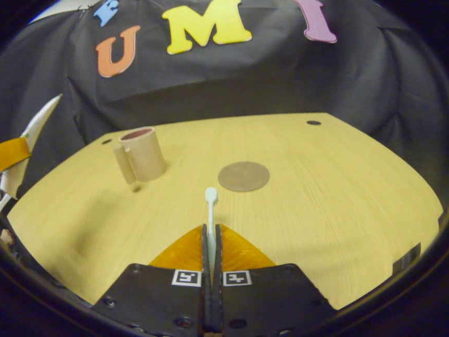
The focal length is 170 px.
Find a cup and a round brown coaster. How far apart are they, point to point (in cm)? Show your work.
Cup: at (138, 153), depth ~ 28.7 cm
Round brown coaster: at (244, 177), depth ~ 29.5 cm
Offset across the image ~ 20.2 cm
Depth offset = 29.5 - 28.7 = 0.8 cm
Distance = sqrt(offset across the image**2 + depth offset**2) = sqrt(20.2**2 + 0.8**2) = 20.2 cm
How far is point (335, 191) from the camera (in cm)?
21.2
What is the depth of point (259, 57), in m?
0.510
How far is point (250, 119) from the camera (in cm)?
61.2
